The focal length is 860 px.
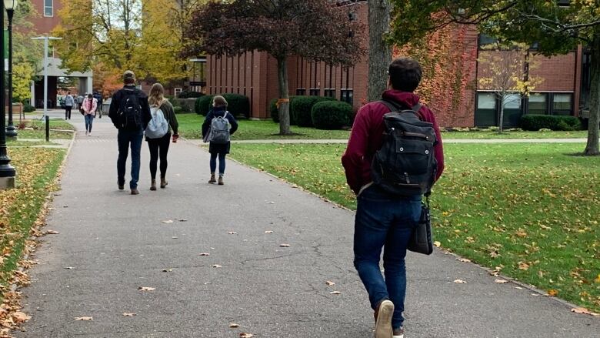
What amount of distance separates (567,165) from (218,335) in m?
17.0

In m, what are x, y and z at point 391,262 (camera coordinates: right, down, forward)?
(0.59, 0.60, 5.58)

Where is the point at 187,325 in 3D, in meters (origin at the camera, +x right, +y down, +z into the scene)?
(-0.77, 1.07, 5.92)

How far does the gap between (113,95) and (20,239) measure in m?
4.54

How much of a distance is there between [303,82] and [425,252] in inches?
1686

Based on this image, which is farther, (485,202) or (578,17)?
(578,17)

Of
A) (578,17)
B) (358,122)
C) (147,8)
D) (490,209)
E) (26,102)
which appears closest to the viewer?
(358,122)

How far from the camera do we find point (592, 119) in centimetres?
2417

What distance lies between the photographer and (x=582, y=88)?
41469 mm

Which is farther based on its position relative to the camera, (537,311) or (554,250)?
(554,250)

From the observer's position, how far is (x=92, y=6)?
2271 inches

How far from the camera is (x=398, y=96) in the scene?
17.7 feet

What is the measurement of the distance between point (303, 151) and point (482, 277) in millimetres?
17839

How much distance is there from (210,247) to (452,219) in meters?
3.90

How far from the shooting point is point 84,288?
703 centimetres

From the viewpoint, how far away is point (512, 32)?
725 inches

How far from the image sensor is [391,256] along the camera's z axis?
5566 mm

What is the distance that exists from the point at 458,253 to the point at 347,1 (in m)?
32.5

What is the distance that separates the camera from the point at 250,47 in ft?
105

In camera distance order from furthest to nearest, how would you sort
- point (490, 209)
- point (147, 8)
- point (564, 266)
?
point (147, 8) → point (490, 209) → point (564, 266)

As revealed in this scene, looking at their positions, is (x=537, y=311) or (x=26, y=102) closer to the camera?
(x=537, y=311)

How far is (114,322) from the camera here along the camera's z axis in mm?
5969

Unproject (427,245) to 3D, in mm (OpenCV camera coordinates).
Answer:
(812, 491, 5504)
